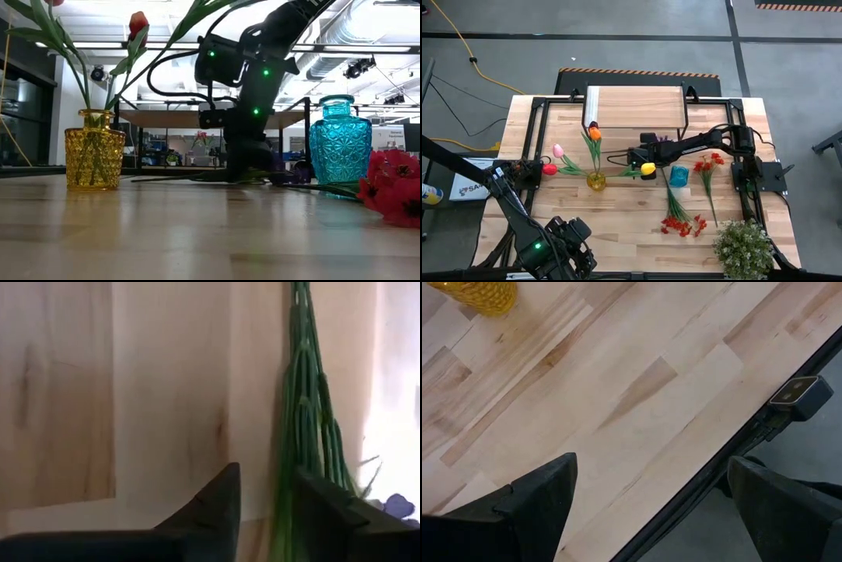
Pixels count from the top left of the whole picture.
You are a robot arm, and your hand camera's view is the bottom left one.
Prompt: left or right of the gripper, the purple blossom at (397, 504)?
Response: right

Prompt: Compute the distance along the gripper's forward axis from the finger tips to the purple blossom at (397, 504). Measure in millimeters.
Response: roughly 48 millimeters

